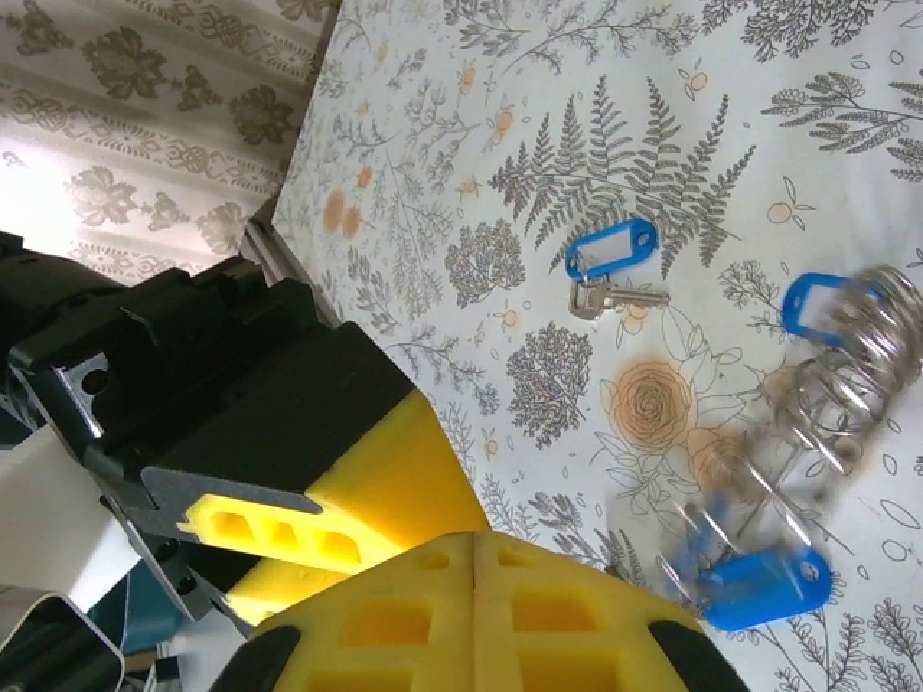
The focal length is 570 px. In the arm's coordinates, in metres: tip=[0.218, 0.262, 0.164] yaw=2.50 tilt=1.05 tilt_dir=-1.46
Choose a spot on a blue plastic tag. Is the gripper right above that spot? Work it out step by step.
Blue plastic tag: at (626, 244)
Going straight down, the gripper lands at: (812, 518)
Gap right in the image ≈ -0.057 m
Gap up in the image ≈ 0.118 m
Image right, in the arm's axes = (cos(yaw), sin(yaw)) = (cos(2.50), sin(2.50)) = (-0.801, 0.598)
Image up, in the arm's axes = (-sin(yaw), cos(yaw)) = (-0.598, -0.801)
Move = gap right * image right + gap up * image up = -0.057 * (-0.801, 0.598) + 0.118 * (-0.598, -0.801) = (-0.025, -0.129) m
Goal = tip + move = (0.218, 0.262) + (-0.025, -0.129) = (0.193, 0.133) m
Length of the move = sqrt((-0.025)^2 + (-0.129)^2) = 0.131 m
Lined up (within 0.02 m)? 0.131 >= 0.02, so no
